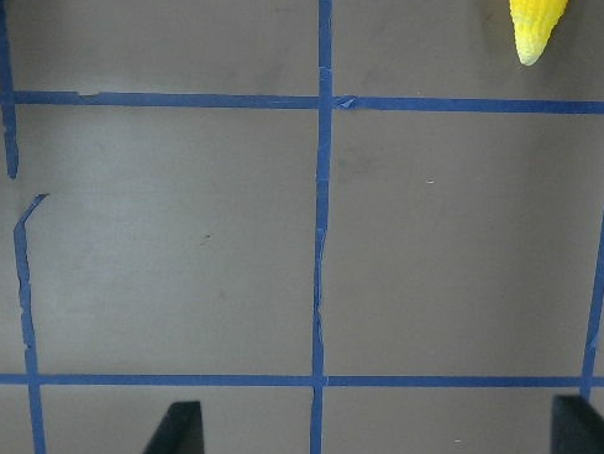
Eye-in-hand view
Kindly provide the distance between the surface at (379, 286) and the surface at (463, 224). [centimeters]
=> They're about 8.7 centimeters apart.
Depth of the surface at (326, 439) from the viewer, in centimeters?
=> Around 52.4 centimeters.
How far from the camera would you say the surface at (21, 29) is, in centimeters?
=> Approximately 43.4 centimeters.
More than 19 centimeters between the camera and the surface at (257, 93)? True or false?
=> true
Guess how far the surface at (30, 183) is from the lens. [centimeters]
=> The camera is 46.5 centimeters from the surface at (30, 183).
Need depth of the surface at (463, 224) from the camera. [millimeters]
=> The surface at (463, 224) sits about 468 millimeters away.
